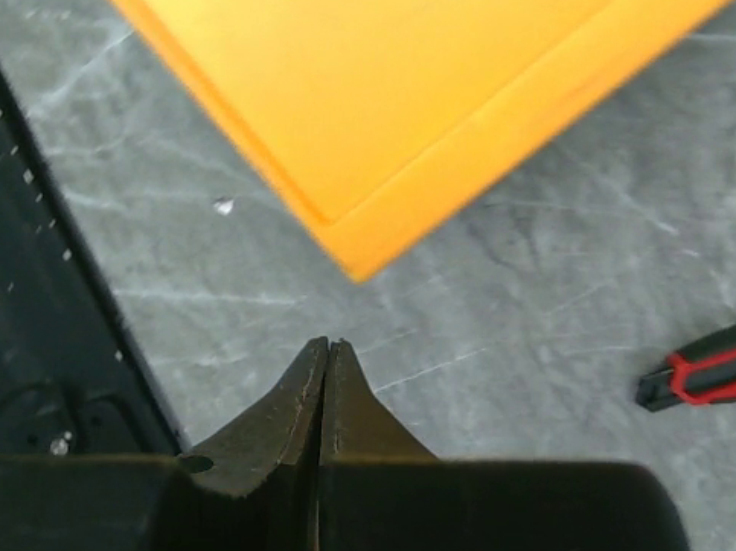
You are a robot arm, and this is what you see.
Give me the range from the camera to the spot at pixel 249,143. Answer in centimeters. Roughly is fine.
about 13 centimeters

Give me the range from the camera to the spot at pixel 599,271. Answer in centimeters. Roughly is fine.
about 28 centimeters

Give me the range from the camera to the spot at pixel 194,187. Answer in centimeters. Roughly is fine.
about 28 centimeters

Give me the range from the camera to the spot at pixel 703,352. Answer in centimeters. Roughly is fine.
about 28 centimeters

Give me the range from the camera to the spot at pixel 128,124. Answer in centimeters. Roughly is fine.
about 27 centimeters

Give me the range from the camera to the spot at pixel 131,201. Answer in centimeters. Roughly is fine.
about 28 centimeters

